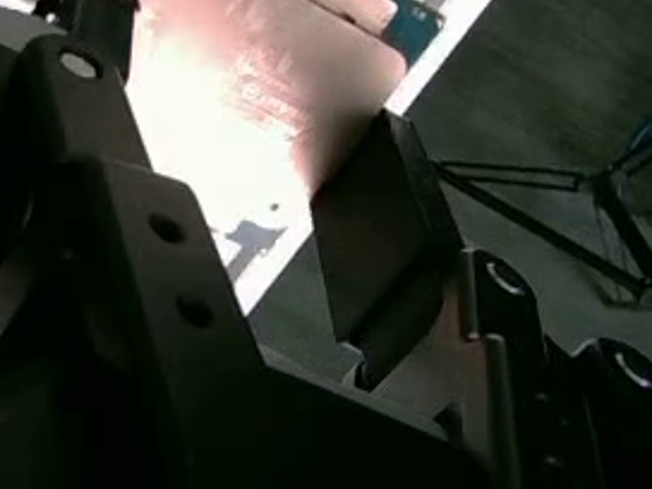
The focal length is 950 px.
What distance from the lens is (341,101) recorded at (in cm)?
15.2

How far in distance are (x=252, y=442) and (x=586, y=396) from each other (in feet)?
0.189

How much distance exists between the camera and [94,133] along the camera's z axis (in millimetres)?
98

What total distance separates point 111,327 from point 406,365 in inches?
2.19

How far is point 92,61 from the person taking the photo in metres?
0.110

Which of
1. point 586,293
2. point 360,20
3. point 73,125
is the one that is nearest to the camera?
point 73,125

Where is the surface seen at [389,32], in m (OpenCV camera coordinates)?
(0.010, -0.033, 0.147)

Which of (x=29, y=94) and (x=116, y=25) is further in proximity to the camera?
(x=116, y=25)

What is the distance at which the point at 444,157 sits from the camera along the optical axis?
1429 millimetres

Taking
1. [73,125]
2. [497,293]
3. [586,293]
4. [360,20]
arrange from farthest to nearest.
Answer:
1. [586,293]
2. [360,20]
3. [497,293]
4. [73,125]

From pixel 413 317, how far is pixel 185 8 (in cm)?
5.5

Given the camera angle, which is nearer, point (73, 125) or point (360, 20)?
point (73, 125)

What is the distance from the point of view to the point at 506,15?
1.293 meters

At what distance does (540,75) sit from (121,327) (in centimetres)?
134.1

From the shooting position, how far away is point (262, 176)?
0.521ft

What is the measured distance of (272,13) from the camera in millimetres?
141

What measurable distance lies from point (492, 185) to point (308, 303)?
0.371 meters

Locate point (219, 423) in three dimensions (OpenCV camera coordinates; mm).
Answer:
(-8, 13, 73)

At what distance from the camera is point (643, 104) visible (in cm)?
140.7

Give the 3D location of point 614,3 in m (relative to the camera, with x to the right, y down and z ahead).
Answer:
(0.380, -0.321, 1.300)

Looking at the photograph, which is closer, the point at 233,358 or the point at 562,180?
the point at 233,358

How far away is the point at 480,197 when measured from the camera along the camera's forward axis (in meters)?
1.250

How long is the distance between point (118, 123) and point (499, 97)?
1313mm
